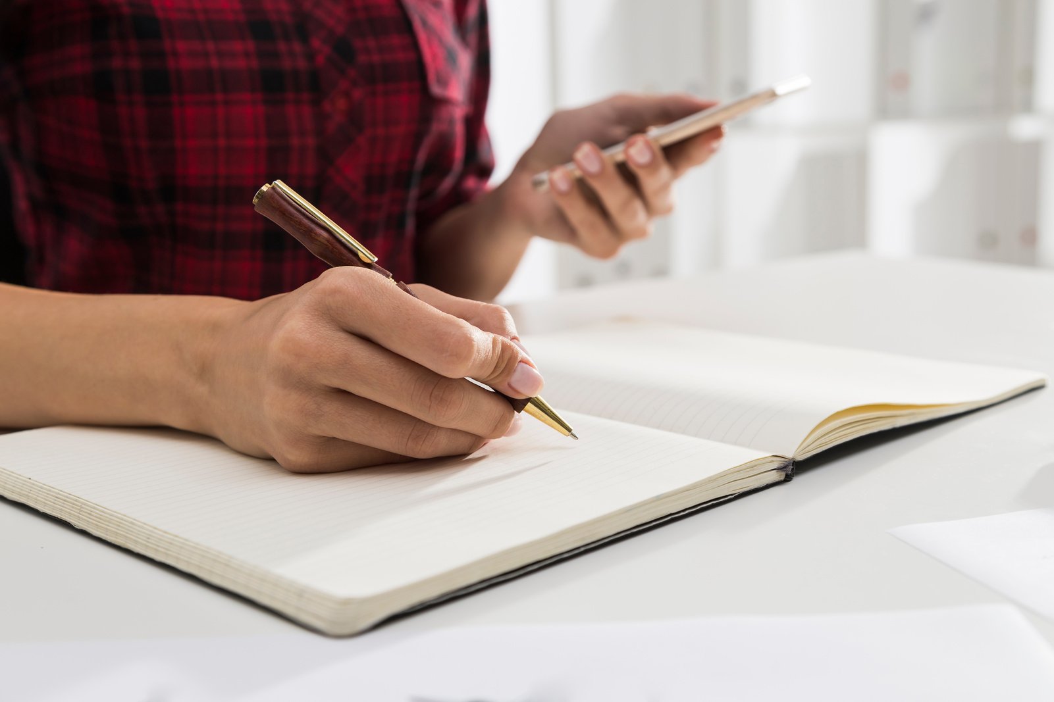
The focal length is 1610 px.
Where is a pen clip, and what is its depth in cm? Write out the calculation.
Location: (322, 220)
Edge pixels: (271, 183), (375, 260)
Span in the image = √((375 − 271)² + (260 − 183)²) = 129 px
Actual span ≈ 4.0 cm
Distance from the camera = focal length × actual span / span in the image = 1610 × 4.0 / 129 = 49.9 cm
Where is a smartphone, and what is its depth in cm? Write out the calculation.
Location: (694, 124)
Edge pixels: (531, 183), (812, 80)
Span in the image = √((812 − 531)² + (183 − 80)²) = 299 px
Actual span ≈ 12.8 cm
Distance from the camera = focal length × actual span / span in the image = 1610 × 12.8 / 299 = 68.9 cm
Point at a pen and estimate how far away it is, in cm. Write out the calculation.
Location: (361, 256)
Edge pixels: (263, 187), (575, 437)
Span in the image = √((575 − 263)² + (437 − 187)²) = 400 px
Actual span ≈ 12.3 cm
Distance from the camera = focal length × actual span / span in the image = 1610 × 12.3 / 400 = 49.5 cm
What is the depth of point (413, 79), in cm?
79.2
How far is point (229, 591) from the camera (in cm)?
41.8
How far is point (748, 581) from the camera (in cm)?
42.0
